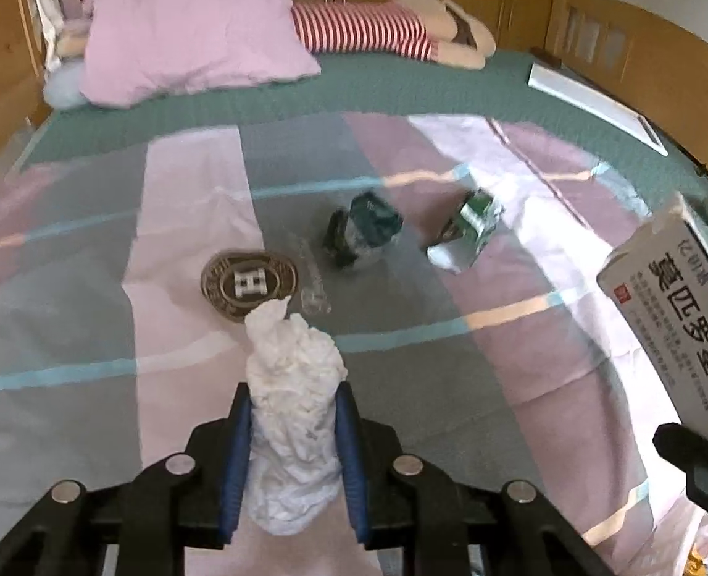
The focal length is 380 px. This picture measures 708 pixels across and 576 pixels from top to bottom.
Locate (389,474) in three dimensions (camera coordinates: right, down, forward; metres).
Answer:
(0.009, 0.041, 0.077)

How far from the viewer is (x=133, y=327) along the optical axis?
0.858ft

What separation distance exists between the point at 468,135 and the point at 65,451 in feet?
2.107

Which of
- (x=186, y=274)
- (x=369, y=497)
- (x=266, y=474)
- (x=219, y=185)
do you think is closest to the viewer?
(x=369, y=497)

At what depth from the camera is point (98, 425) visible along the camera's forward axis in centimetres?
20.5

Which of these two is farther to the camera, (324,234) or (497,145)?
(497,145)

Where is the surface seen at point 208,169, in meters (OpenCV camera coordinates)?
(-0.172, -0.146, 0.421)

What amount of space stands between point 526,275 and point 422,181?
0.558ft

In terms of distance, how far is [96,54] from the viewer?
510 mm

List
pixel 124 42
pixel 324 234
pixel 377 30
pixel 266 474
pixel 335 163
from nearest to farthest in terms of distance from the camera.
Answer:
pixel 266 474 < pixel 324 234 < pixel 335 163 < pixel 124 42 < pixel 377 30

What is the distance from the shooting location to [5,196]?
365 millimetres

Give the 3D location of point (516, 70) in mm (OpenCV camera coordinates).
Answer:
(566, -708, 1027)

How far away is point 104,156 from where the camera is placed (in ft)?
1.441

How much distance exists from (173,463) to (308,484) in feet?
0.167

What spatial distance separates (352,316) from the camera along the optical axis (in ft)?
0.976

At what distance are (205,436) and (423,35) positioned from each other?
1.129m

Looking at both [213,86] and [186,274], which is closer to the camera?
[186,274]

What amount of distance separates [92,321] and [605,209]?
0.659m

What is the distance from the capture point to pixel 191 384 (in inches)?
9.41

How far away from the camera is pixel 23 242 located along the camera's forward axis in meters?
0.310

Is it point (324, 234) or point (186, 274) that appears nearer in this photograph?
point (186, 274)

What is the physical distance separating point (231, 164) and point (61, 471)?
1.255 feet

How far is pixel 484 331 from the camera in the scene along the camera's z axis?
11.95 inches
